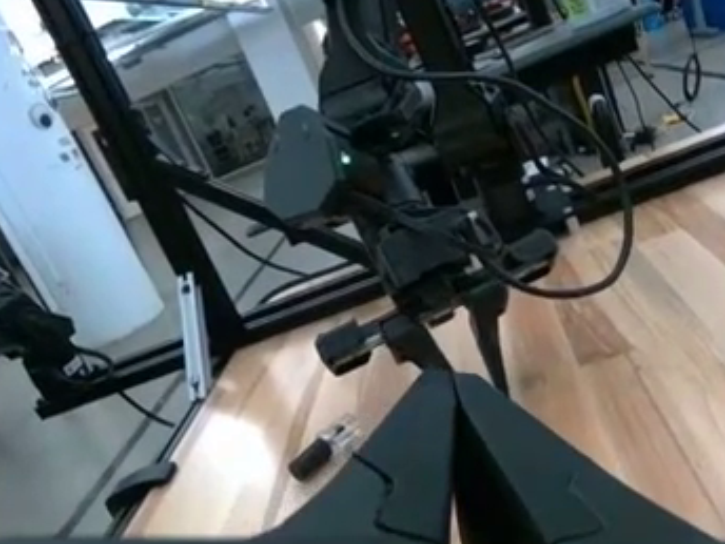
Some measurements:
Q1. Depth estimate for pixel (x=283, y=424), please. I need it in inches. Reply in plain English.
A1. In this image, the depth of pixel (x=283, y=424) is roughly 23 in.

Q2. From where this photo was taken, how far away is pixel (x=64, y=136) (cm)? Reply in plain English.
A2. The camera sees pixel (x=64, y=136) at a depth of 375 cm.

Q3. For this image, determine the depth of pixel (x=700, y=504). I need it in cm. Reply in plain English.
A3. The range from the camera to pixel (x=700, y=504) is 32 cm.

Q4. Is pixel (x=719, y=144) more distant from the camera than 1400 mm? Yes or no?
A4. No

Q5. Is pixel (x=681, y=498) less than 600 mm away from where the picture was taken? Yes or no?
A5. Yes

